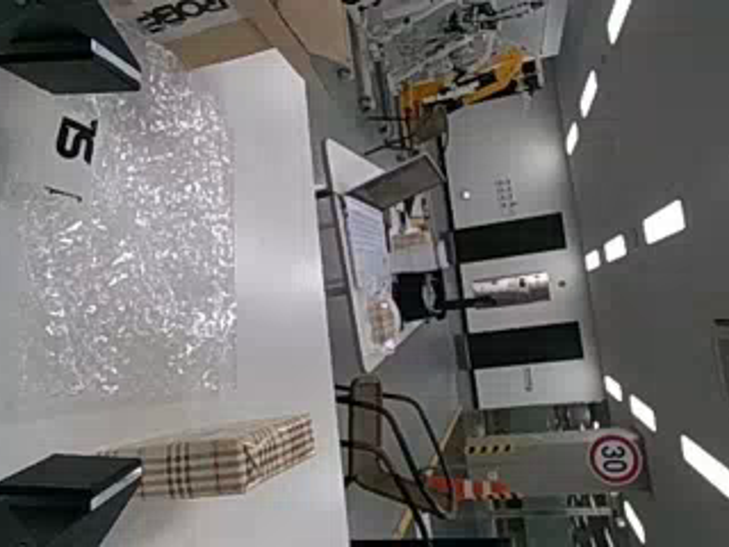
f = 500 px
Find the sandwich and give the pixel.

Not in view

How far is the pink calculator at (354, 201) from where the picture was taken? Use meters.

Not found

